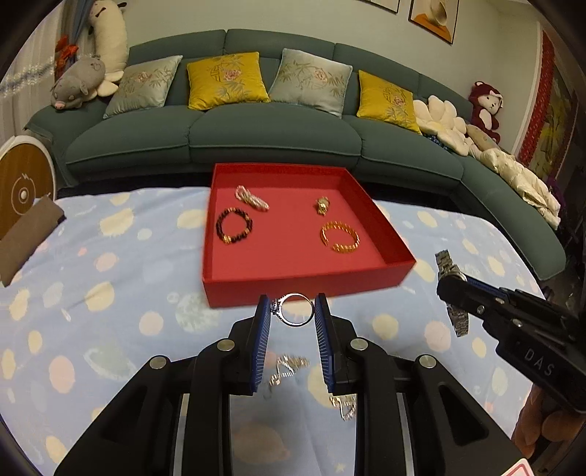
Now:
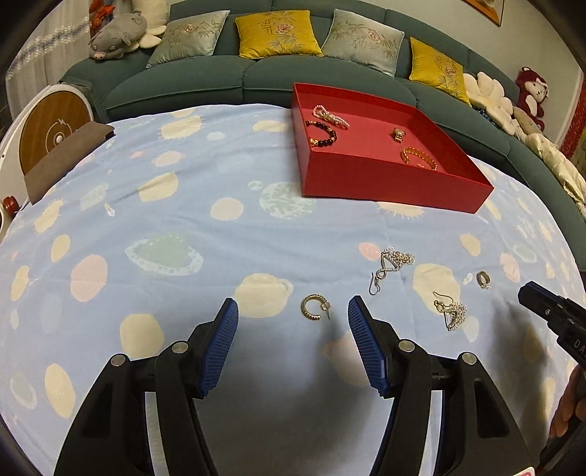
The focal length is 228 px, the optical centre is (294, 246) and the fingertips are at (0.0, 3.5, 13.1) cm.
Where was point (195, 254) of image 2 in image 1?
[131, 364]
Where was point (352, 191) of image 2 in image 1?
[255, 298]
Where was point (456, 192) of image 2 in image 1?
[371, 277]
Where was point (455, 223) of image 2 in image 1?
[371, 305]
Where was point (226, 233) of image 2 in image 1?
[151, 347]
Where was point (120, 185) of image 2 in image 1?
[71, 288]
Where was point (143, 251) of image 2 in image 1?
[95, 358]
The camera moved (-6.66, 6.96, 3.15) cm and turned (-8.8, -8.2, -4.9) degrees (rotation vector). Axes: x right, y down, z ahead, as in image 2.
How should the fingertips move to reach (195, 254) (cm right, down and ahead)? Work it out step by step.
In image 1: (131, 364)
Lens distortion: too large to triangulate
Estimated depth: about 16.1 cm
Right of the camera: about -7.5 cm
Down from the camera: about 0.7 cm
From the fingertips = (right, down, depth) - fingertips = (-7.5, 0.7, 16.1) - (0.0, 3.5, 13.1) = (-7.5, -2.8, 3.0) cm
Is that point where the fingertips would close? no
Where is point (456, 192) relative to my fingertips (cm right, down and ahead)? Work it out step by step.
In image 1: (371, 277)
Lens distortion: too large to triangulate
Estimated depth: about 20.2 cm
Right of the camera: about 18.2 cm
Down from the camera: about -6.0 cm
From the fingertips = (right, down, depth) - fingertips = (18.2, -6.0, 20.2) - (0.0, 3.5, 13.1) = (18.2, -9.5, 7.1) cm
Is that point where the fingertips would close? no
